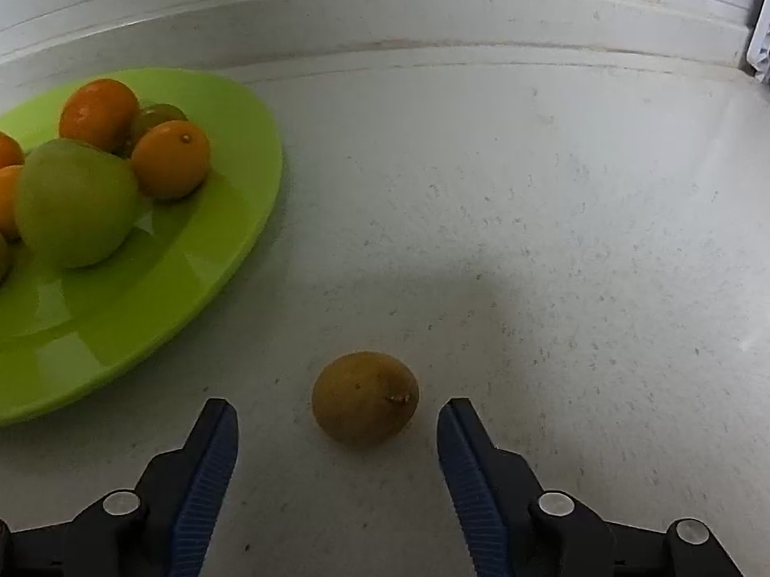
[request] teleop here, will the small brown-yellow fruit at (367, 392) fit between the pads at 4 cm open? (Y/N)
[reply] Y
[request] Report the depth value at the small brown-yellow fruit at (367, 392). Measure in cm.
[reply] 12.2 cm
